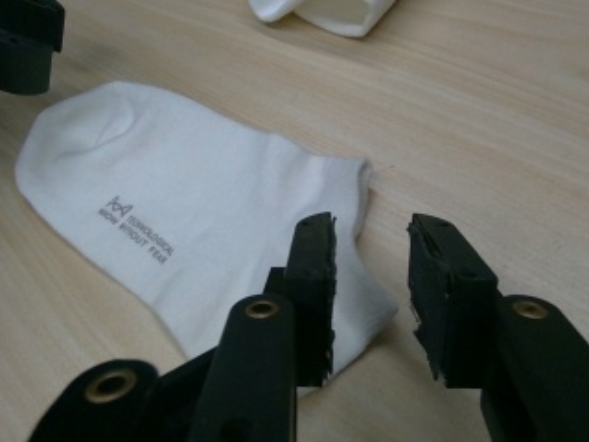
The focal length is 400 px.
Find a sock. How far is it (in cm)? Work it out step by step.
Position in the image: (172, 190)
Opposite edges: (172, 333), (244, 128)
Apparent span = sqrt((244 - 172)**2 + (333 - 128)**2) = 217 px
Real span ~ 8.9 cm
Distance from the camera = focal length * real span / apparent span = 400 * 8.9 / 217 = 16.4 cm
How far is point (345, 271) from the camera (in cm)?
12.0
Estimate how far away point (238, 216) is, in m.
0.154
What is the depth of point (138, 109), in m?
0.188
